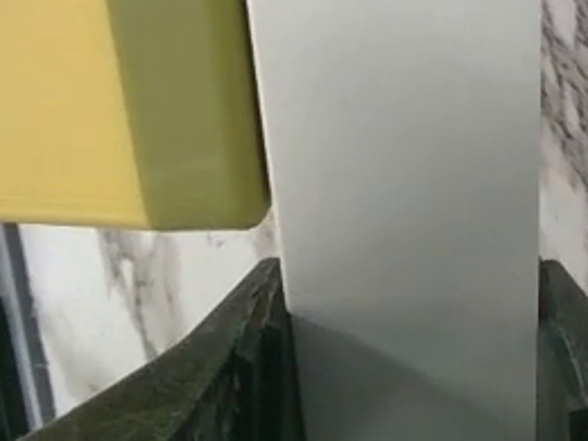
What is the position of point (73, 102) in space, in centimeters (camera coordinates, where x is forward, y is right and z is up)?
(11.9, -2.5, 1.4)

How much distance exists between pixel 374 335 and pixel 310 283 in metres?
0.01

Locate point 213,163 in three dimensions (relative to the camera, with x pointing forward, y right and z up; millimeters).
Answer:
(118, -9, 7)

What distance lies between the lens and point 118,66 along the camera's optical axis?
0.378 feet

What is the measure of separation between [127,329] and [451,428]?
295 millimetres

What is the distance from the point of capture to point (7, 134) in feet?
0.40

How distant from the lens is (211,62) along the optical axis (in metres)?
0.11

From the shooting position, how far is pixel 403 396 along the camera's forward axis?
4.86 inches

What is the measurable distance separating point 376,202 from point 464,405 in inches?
1.18

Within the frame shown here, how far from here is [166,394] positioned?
96 millimetres

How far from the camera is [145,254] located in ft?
1.31

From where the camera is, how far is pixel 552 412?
10.2 cm

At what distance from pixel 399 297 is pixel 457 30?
3.3cm

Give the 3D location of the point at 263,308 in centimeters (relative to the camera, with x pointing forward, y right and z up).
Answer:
(12.1, -0.3, -1.0)

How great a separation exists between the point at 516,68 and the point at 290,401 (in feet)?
0.16

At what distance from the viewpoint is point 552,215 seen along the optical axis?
0.737ft

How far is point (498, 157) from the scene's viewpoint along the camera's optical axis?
0.11 metres

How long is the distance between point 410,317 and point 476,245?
0.50 inches
